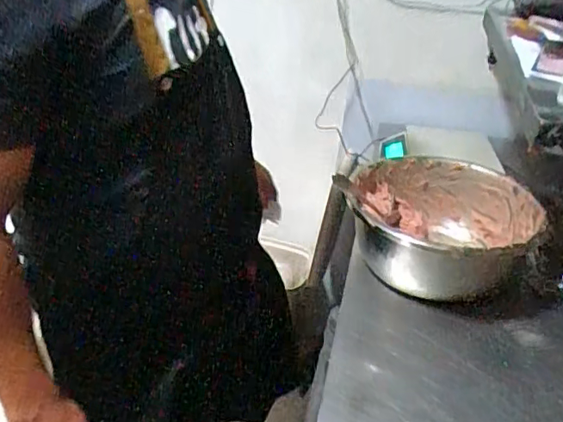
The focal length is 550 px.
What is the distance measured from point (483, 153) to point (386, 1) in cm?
42.6

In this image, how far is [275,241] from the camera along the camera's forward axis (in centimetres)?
171.3

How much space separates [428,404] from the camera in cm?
66.3

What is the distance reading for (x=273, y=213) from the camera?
1.29 m

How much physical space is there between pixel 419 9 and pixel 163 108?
894 mm

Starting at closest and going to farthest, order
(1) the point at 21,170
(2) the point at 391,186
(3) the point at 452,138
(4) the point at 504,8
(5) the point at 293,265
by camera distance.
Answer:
(1) the point at 21,170 < (2) the point at 391,186 < (4) the point at 504,8 < (3) the point at 452,138 < (5) the point at 293,265

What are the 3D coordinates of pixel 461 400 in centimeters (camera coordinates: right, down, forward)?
(21.8, 22.9, 66.6)

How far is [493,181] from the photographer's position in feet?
3.04

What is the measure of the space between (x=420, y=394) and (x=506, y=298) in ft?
0.70

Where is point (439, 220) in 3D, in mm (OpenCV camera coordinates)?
(272, 17, 948)

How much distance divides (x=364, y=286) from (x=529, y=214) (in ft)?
0.87

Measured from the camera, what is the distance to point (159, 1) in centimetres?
69.1

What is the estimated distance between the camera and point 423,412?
2.134 ft

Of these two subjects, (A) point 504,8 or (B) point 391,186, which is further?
(A) point 504,8

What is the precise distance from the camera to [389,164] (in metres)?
0.94

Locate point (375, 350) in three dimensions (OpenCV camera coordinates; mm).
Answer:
(141, 210, 825)

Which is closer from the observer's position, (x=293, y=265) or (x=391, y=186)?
(x=391, y=186)

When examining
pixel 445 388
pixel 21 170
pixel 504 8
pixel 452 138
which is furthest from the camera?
pixel 452 138

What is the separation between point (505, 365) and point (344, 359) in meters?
0.23

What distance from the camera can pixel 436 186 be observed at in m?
0.96

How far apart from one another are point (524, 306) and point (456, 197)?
238 millimetres

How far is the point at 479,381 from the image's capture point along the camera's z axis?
2.293 feet

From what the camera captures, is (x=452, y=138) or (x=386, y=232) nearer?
(x=386, y=232)
